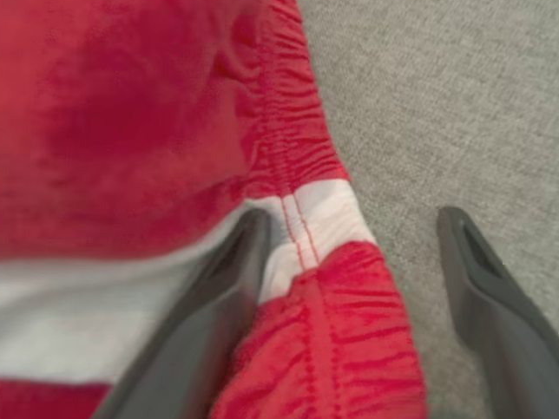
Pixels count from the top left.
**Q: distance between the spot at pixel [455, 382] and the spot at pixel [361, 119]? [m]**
Around 0.064m, point to point.

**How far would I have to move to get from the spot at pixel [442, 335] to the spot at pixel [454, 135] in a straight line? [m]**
Close to 0.047m.

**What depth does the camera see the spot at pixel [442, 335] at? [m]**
It's roughly 0.084m from the lens.

